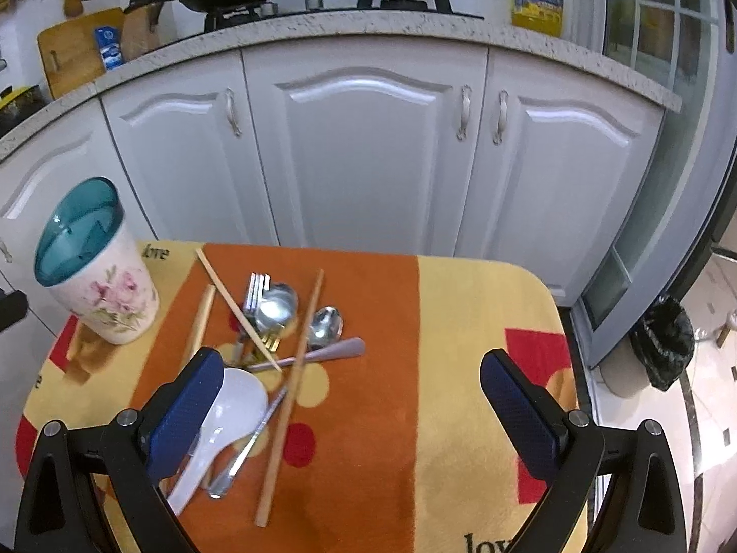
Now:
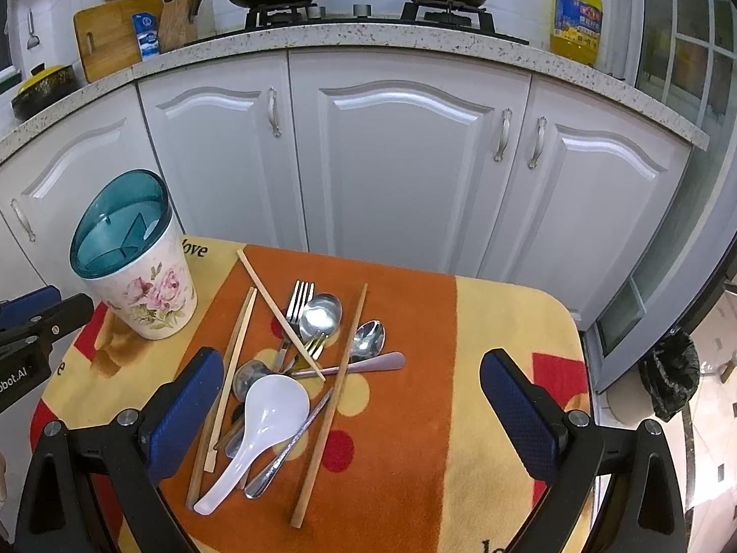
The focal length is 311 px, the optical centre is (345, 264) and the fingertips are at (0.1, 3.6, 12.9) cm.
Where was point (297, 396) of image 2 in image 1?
[253, 390]
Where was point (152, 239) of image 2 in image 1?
[105, 242]
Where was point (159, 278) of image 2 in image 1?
[115, 281]
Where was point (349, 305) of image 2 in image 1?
[305, 293]
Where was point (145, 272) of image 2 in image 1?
[100, 275]
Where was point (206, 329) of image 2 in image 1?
[167, 329]
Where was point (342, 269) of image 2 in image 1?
[297, 258]
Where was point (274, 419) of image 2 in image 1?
[230, 415]
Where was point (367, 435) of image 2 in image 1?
[329, 427]
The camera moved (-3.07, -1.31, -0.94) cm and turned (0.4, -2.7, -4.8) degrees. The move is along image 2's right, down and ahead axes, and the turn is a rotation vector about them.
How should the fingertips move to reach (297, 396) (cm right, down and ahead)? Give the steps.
In image 1: (253, 390)
Lens distortion: too large to triangulate
Depth by eye: about 23.3 cm
Right of the camera: about -3.9 cm
Down from the camera: about 10.7 cm
From the fingertips = (right, down, depth) - fingertips = (-3.9, 10.7, 23.3) - (0.1, 3.6, 12.9) = (-4.0, 7.1, 10.4) cm
If I closed now, would that point be between the fingertips? no
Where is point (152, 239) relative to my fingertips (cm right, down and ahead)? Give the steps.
In image 1: (105, 242)
Lens distortion: too large to triangulate
Depth by eye: about 22.6 cm
Right of the camera: about -16.3 cm
Down from the camera: about -2.0 cm
From the fingertips = (right, down, depth) - fingertips = (-16.3, -2.0, 22.6) - (0.1, 3.6, 12.9) = (-16.4, -5.6, 9.7) cm
If I closed now, would that point be between the fingertips? no
